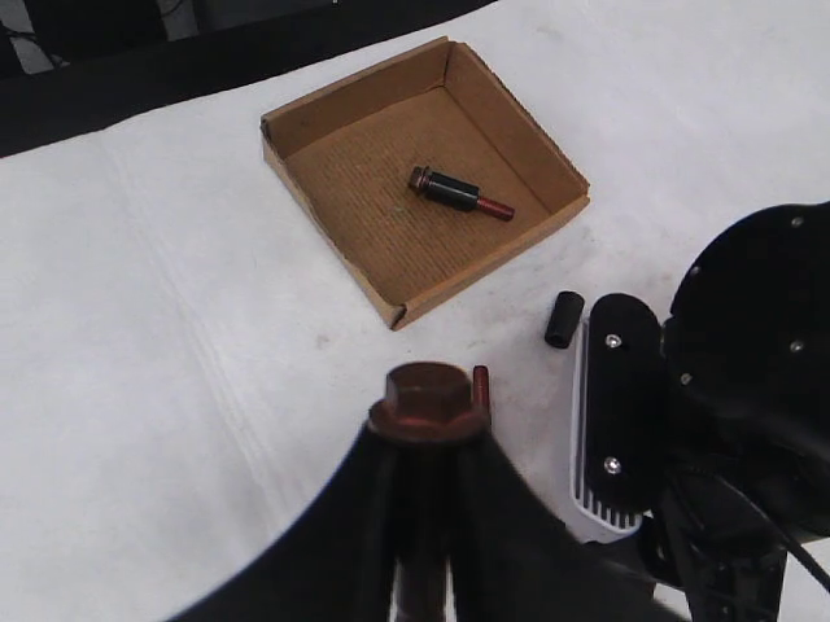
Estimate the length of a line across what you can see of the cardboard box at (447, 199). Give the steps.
Actual size ≈ 15.8 cm
Edges: (356, 74), (497, 267)
Apparent size = √((497 − 356)² + (267 − 74)²) = 239 px
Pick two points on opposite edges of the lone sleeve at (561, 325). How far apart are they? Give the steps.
Actual size ≈ 3.9 cm
Edges: (554, 347), (574, 291)
Apparent size = √((574 − 554)² + (347 − 291)²) = 59 px
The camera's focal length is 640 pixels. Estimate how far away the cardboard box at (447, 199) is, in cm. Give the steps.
Distance = focal length × actual size ÷ apparent size = 640 × 15.8 ÷ 239 = 42.3 cm
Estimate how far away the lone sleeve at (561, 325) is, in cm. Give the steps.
Distance = focal length × actual size ÷ apparent size = 640 × 3.9 ÷ 59 = 42.3 cm
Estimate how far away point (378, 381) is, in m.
0.377
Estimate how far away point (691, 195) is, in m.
0.484
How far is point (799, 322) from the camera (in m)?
0.160
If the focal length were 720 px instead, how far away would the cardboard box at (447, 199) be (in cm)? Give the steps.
Distance = focal length × actual size ÷ apparent size = 720 × 15.8 ÷ 239 = 47.6 cm
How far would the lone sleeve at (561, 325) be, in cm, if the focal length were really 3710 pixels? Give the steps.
Distance = focal length × actual size ÷ apparent size = 3710 × 3.9 ÷ 59 = 245.2 cm
